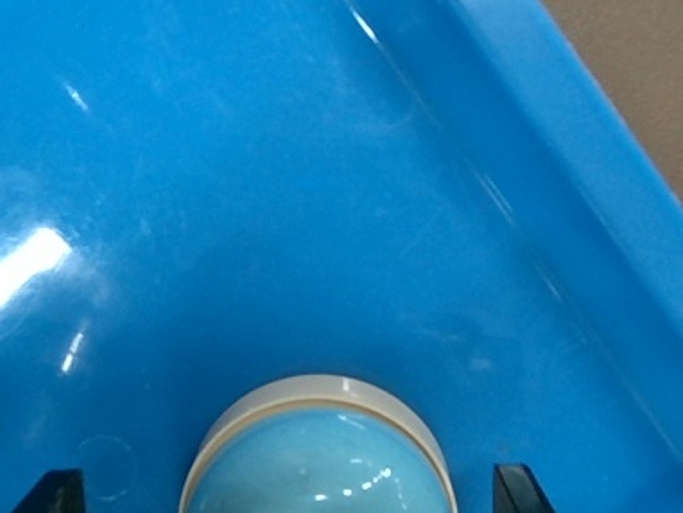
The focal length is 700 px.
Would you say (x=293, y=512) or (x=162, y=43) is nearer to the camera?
(x=293, y=512)

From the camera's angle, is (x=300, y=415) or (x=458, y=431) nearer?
(x=300, y=415)

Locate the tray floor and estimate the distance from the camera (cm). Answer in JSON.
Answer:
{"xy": [207, 61], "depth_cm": 15.6}

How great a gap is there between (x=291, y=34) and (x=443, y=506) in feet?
0.35

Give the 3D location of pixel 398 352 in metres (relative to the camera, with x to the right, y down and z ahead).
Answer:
(0.014, 0.023, 0.166)

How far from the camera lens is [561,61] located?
12.8cm

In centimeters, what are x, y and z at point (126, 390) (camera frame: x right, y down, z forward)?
(-5.2, 3.2, 16.7)

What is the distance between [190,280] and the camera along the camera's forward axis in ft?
0.54

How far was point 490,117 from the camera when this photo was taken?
141mm

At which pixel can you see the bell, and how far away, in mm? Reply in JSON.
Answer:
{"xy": [316, 510], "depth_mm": 134}

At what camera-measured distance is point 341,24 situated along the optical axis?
0.15 m

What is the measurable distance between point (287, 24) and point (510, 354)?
0.09m

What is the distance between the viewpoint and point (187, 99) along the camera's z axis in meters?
0.16

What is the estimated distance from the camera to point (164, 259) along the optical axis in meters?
0.16

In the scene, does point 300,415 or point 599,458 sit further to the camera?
point 599,458

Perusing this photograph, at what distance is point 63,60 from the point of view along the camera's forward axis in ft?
0.51

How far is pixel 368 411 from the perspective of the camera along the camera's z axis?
15.4cm

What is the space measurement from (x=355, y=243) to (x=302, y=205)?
0.01m
